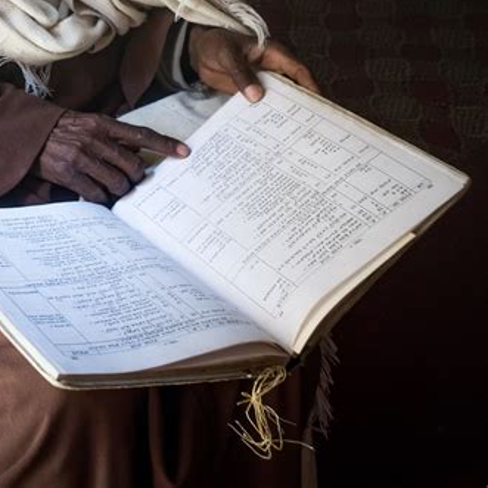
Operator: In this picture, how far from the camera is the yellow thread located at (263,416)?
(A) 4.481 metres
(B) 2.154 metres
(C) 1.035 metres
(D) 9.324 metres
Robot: (C)
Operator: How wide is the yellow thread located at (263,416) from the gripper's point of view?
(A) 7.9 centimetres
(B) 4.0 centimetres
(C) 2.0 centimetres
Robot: (B)
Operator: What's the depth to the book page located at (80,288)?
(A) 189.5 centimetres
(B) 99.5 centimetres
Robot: (B)
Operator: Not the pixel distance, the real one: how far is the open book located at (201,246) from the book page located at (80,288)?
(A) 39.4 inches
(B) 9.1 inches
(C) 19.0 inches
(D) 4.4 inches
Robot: (D)
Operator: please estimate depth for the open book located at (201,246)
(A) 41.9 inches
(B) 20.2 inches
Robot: (A)
